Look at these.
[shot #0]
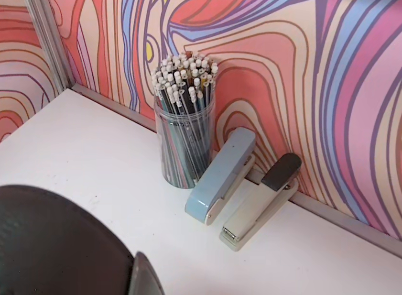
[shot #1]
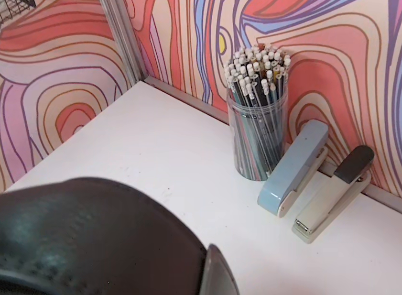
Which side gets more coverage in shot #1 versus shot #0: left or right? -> left
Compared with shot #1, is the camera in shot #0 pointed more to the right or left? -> right
